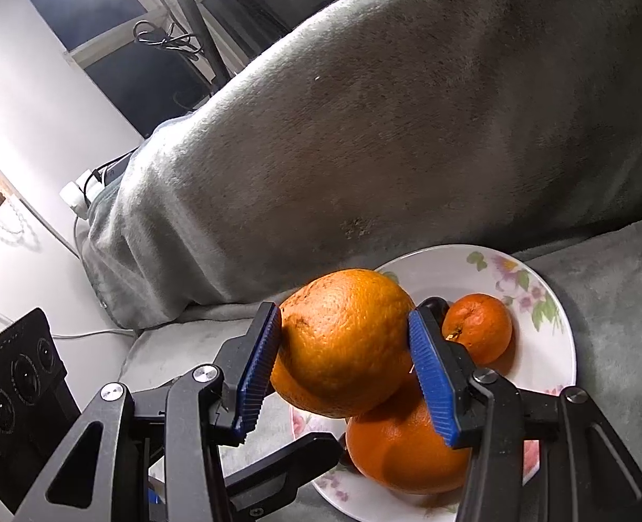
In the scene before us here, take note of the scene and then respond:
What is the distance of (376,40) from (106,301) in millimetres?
575

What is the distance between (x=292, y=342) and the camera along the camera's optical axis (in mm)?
118

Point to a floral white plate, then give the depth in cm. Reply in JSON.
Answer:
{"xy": [559, 319], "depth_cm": 12.8}

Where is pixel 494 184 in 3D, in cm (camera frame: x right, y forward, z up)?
(10.0, 16.3, 4.2)

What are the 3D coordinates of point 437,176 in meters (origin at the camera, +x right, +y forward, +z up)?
(0.068, 0.174, 0.048)

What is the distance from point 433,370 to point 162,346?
0.49 meters

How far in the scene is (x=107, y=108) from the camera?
1.855 ft

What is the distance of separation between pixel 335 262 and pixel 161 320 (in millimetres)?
367

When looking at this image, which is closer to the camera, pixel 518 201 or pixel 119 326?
pixel 518 201

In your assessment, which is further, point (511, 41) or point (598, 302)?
point (598, 302)

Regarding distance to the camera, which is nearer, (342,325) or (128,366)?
(342,325)

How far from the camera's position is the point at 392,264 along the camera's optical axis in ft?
0.75

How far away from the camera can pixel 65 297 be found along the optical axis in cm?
47.0

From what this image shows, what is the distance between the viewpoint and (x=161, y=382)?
1.324ft

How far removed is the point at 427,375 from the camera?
3.58 inches

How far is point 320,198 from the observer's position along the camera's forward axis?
0.695ft

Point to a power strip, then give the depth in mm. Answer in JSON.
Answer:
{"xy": [75, 198], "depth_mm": 355}

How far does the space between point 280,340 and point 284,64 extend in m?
0.13

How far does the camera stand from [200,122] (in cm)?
19.3

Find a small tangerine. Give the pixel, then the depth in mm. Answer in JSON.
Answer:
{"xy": [478, 327], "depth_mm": 153}
